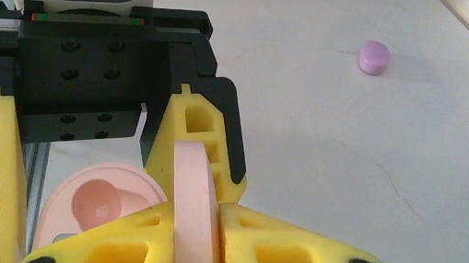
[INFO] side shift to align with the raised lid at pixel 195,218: left: 0.1 centimeters
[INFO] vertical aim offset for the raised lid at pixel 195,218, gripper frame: up: 1.8 centimeters
